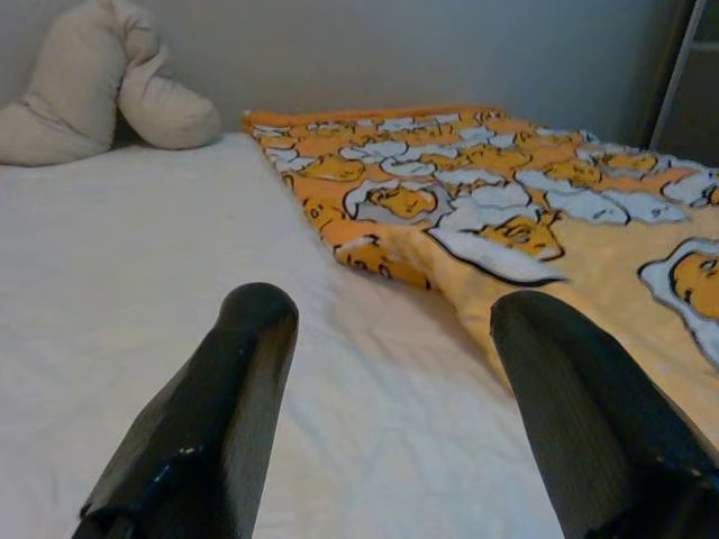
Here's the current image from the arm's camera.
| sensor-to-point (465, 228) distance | 24.0 inches |
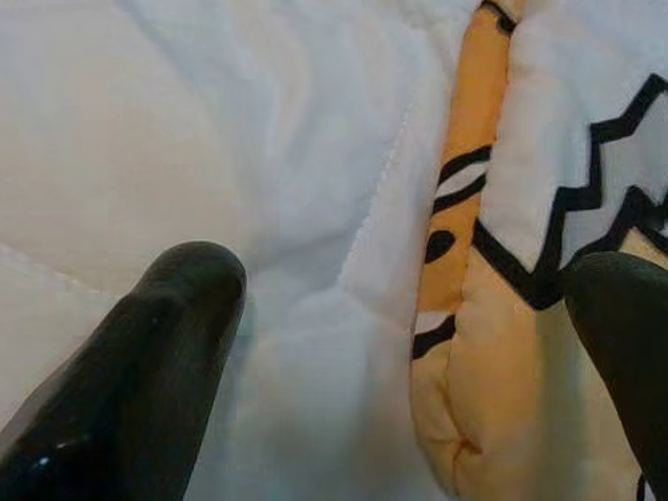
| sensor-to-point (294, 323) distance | 4.7 inches |
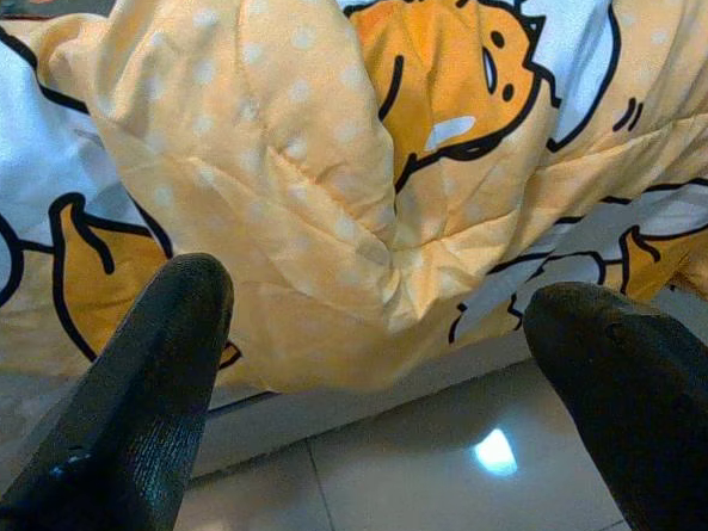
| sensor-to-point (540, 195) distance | 13.5 inches |
